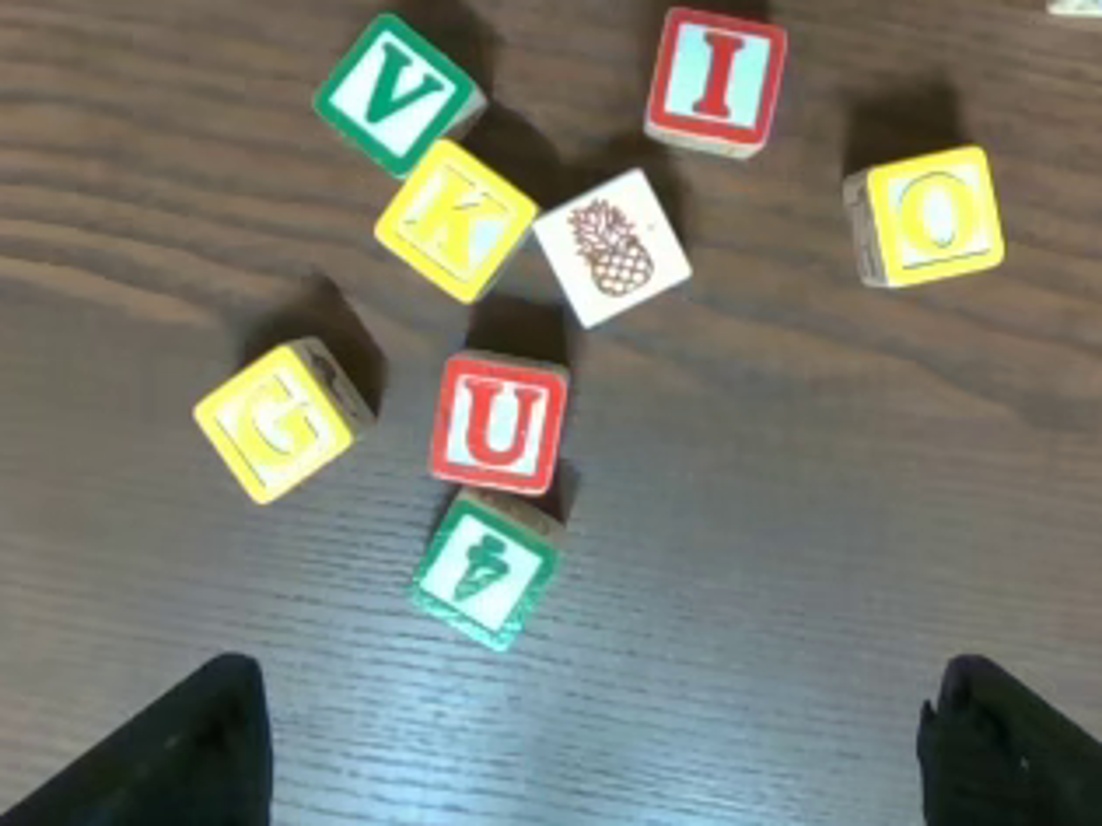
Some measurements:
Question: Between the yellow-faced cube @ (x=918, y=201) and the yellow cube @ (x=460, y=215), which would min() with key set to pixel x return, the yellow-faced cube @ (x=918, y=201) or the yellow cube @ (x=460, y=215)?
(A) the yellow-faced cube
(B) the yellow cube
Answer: B

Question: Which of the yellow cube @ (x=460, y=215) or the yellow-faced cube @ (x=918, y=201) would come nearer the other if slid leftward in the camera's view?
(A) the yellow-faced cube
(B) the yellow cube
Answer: A

